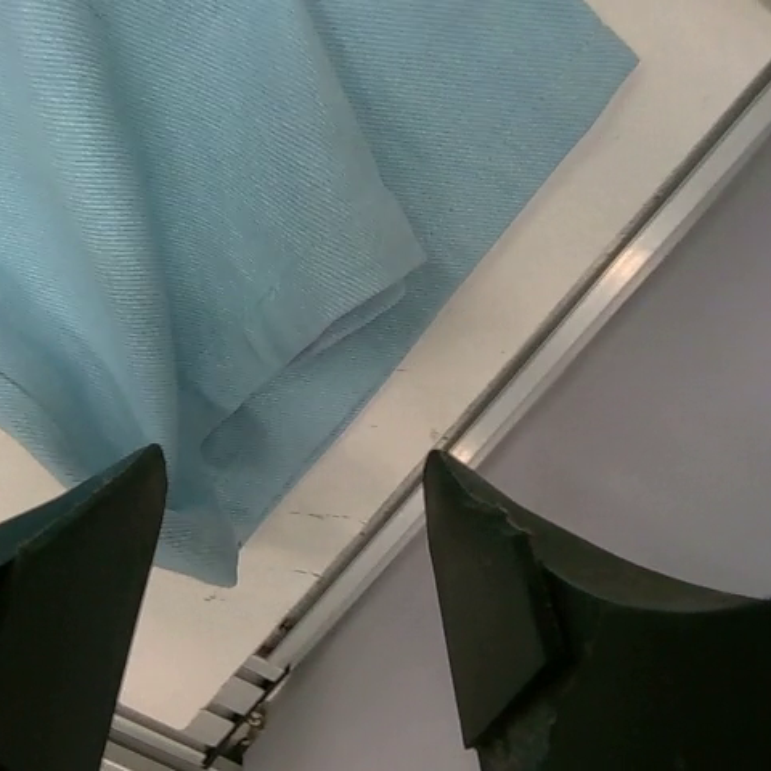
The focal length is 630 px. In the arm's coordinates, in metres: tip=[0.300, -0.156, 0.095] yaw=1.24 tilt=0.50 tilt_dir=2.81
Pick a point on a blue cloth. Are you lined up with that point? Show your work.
Blue cloth: at (121, 224)
Where the gripper would land: (302, 360)
Gap right in the picture ≈ -0.048 m
Gap up in the picture ≈ 0.050 m
Picture right, in the arm's axes = (cos(yaw), sin(yaw)) = (cos(1.24), sin(1.24)) = (0.325, 0.946)
Picture up, in the arm's axes = (-sin(yaw), cos(yaw)) = (-0.946, 0.325)
Move = gap right × picture right + gap up × picture up = -0.048 × (0.325, 0.946) + 0.050 × (-0.946, 0.325) = (-0.063, -0.029) m
New position = tip + move = (0.300, -0.156) + (-0.063, -0.029) = (0.237, -0.185) m
Length of the move = √((-0.063)² + (-0.029)²) = 0.069 m
Lined up (within 0.02 m)? 0.069 ≥ 0.02, so no
